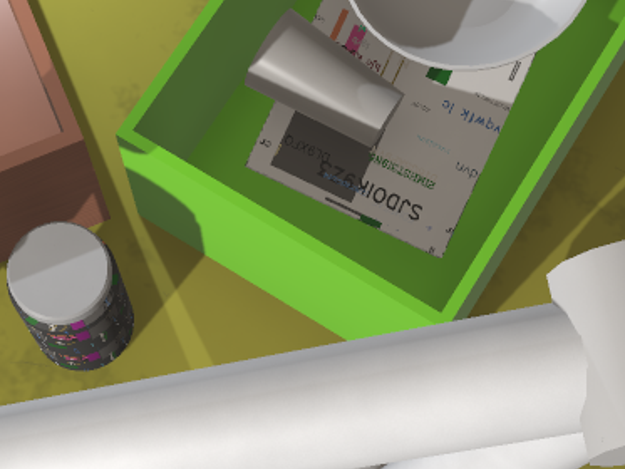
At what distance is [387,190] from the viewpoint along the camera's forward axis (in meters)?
1.164

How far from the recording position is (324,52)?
1.122 metres

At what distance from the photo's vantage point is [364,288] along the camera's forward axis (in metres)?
1.042

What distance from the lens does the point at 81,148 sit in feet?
3.506

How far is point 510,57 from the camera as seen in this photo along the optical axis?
3.617ft

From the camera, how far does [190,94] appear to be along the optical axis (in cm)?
114.0

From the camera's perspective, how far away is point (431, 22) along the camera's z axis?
1.147 metres

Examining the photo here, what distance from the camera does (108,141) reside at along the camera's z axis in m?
1.238

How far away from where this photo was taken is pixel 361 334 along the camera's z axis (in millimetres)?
1150
